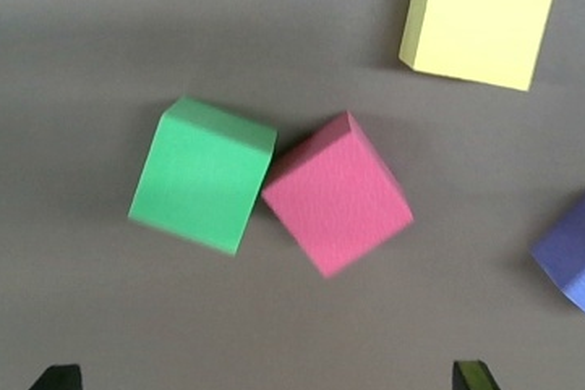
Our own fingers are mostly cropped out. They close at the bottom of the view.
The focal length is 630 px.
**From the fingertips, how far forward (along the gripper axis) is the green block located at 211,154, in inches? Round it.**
Close to 7 in.

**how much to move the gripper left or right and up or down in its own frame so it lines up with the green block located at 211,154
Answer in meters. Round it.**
The in-plane displacement from the gripper axis to the green block located at 211,154 amounts to 0.04 m left and 0.04 m up.

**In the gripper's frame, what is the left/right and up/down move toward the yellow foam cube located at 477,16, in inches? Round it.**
The gripper should go 4 in right and 4 in up.

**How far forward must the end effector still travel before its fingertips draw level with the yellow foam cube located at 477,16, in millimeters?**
Looks like 162 mm.

